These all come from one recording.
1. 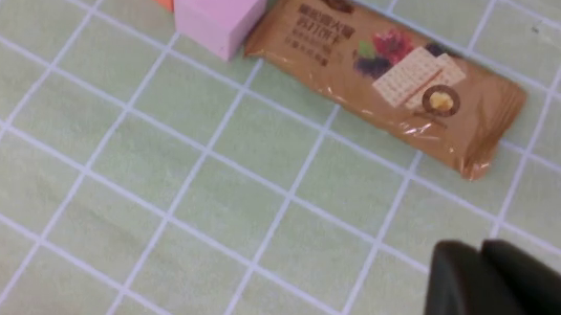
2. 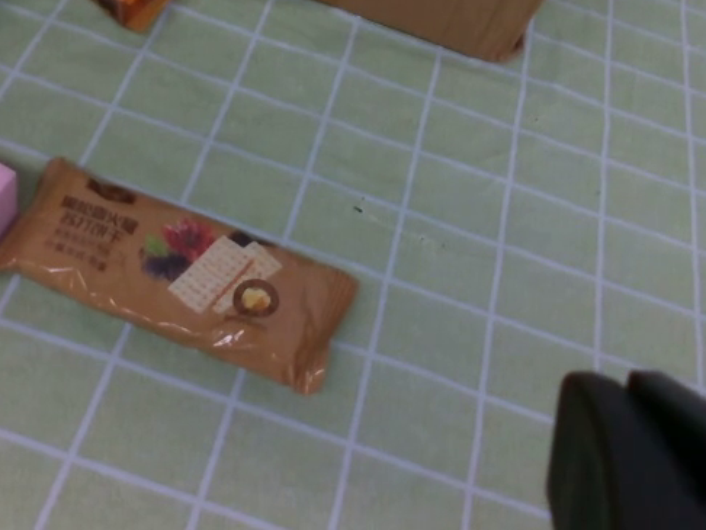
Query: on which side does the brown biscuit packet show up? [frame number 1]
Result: Right
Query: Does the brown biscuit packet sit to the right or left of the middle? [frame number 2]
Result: Left
